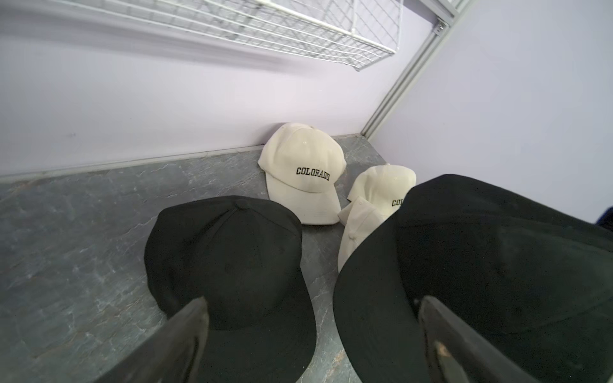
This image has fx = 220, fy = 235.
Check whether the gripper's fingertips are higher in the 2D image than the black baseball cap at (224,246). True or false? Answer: False.
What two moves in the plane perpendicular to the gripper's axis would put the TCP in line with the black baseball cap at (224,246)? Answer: Left: 9.3cm; down: 7.2cm.
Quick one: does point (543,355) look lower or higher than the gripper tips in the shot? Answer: Lower.
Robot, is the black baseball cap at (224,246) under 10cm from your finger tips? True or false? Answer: False.
